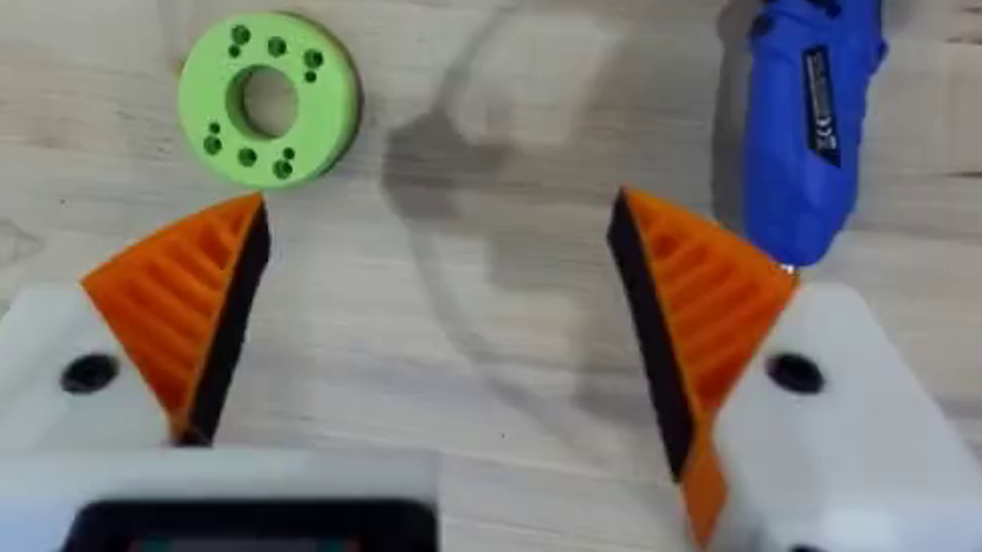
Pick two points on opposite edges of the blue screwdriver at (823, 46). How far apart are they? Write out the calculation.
Real size ≈ 5.4 cm
Endpoints: (750, 43), (885, 49)
Apparent size = sqrt((885 - 750)^2 + (49 - 43)^2) = 135 px
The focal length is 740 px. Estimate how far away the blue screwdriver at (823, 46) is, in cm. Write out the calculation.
Distance from the camera = focal length * real size / apparent size = 740 * 5.4 / 135 = 29.6 cm
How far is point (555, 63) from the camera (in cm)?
36.0
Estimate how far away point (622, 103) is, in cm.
35.8
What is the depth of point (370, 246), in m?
0.388
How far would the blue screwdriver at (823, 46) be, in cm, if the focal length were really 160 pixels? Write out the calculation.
Distance from the camera = focal length * real size / apparent size = 160 * 5.4 / 135 = 6.4 cm
